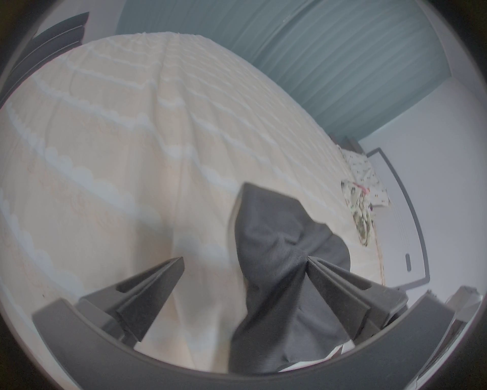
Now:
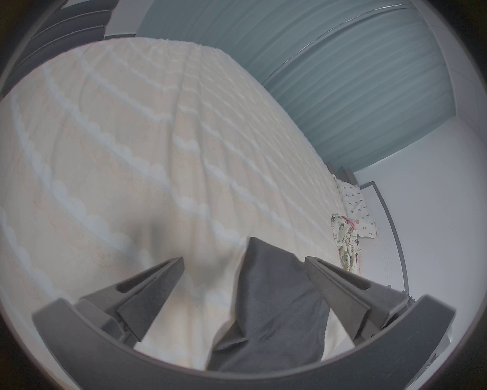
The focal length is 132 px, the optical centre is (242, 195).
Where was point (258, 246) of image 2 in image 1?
[259, 195]
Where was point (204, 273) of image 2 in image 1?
[196, 220]
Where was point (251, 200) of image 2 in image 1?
[248, 152]
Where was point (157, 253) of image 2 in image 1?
[142, 196]
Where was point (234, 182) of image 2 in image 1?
[226, 134]
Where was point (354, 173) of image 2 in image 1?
[359, 141]
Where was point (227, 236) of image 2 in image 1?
[223, 183]
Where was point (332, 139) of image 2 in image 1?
[331, 108]
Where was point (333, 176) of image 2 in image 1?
[338, 146]
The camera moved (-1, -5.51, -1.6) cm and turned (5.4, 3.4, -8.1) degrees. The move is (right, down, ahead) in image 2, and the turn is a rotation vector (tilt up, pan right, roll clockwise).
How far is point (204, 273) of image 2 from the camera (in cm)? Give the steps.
Match in image 1: (196, 220)
Lens distortion: too large to triangulate
Depth ≈ 12.3 cm
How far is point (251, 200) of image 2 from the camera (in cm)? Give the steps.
Match in image 1: (248, 152)
Lens distortion: small
With the camera's turn undone = (248, 152) rotated by (-5.4, -3.4, 8.1) degrees = (245, 166)
Parallax in y = 166 - 200 = -34 px
Pixels from centre = 166 - 195 = -29 px
Depth = (focal length * move down - pixels from centre * move ahead) / parallax = (132 * (-5.51) - (-29) * (-1.6)) / (-34) = (-727.32 - 46.4) / (-34) = -773.72 / (-34) = 22.8 cm
